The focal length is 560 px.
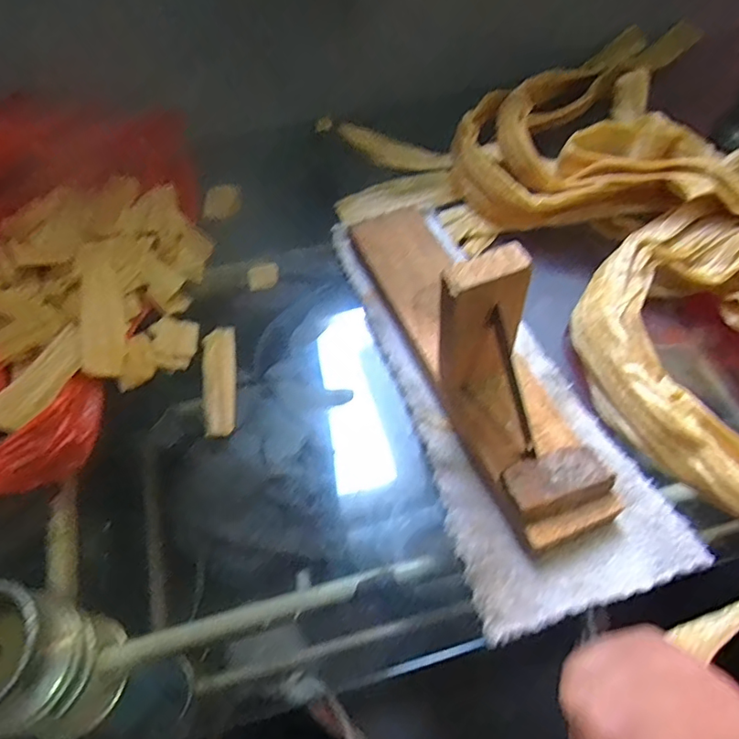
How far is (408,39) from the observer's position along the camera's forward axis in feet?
1.906

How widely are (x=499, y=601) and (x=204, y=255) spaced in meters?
0.343

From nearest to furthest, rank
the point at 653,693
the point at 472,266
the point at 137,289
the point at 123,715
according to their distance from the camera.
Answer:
1. the point at 653,693
2. the point at 472,266
3. the point at 137,289
4. the point at 123,715

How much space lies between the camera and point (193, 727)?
1.841 ft

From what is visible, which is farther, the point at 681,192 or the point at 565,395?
the point at 681,192

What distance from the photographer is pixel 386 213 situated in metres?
0.465

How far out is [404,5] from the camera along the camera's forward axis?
0.553 metres

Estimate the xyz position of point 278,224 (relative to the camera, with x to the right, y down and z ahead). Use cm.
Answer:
(-10.3, -16.3, 63.1)

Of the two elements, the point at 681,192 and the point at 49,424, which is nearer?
the point at 49,424

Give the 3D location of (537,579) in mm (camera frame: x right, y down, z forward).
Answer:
(94, 117, 315)

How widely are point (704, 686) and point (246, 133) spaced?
57.9 cm

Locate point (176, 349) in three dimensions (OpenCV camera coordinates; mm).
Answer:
(-141, -14, 409)

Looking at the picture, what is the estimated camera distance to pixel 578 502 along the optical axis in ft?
1.037

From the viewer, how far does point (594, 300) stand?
1.290 feet

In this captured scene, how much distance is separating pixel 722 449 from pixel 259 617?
325 mm

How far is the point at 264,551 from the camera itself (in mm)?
733

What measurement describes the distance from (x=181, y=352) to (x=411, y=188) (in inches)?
9.37

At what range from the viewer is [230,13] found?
1.705ft

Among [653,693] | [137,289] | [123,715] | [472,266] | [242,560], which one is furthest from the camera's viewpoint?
[242,560]

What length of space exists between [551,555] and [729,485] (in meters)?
0.108

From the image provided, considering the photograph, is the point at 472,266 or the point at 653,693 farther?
the point at 472,266

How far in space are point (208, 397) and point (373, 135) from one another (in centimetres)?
29.8

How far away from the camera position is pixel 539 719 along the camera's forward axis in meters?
0.671
